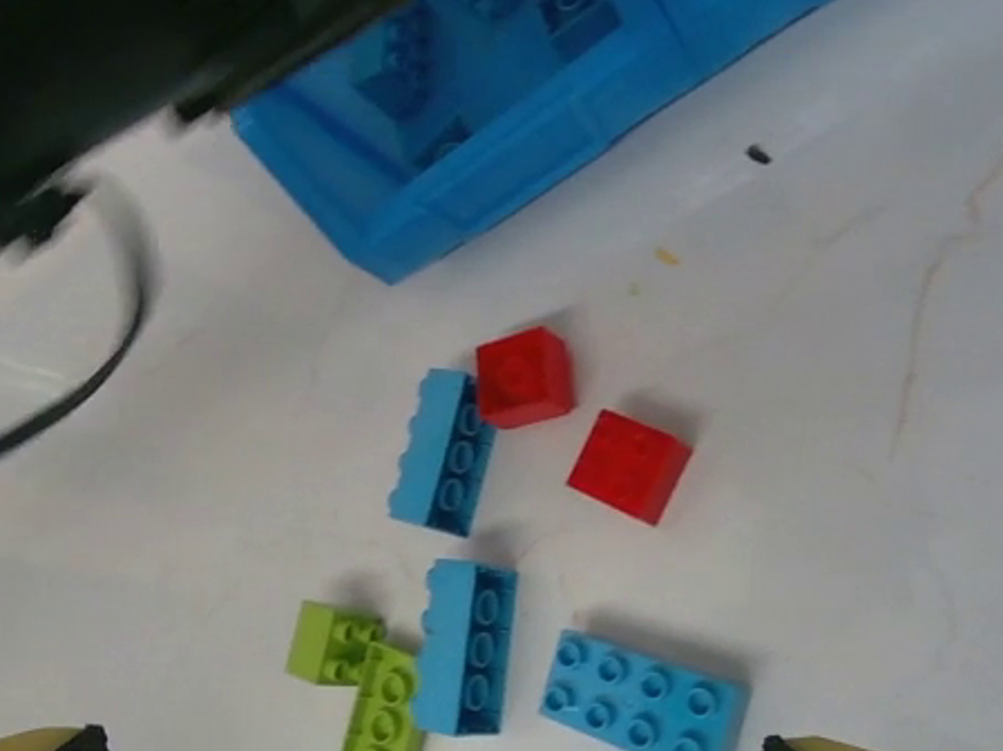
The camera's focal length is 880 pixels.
<question>Which of the image's two halves, left or right, should you print if you want the light blue lego at x=673, y=716 in the print?
Options: left | right</question>
<answer>right</answer>
<question>If a person has spotted the light blue lego at x=673, y=716, is looking rightward in the picture the right advice for finding the light blue brick at x=450, y=436?
Options: yes | no</question>
<answer>no</answer>
<question>Would the light blue lego at x=673, y=716 have a smaller row number than the light blue brick at x=450, y=436 in an image array where row 0 is the top?
Options: yes | no</question>
<answer>no</answer>
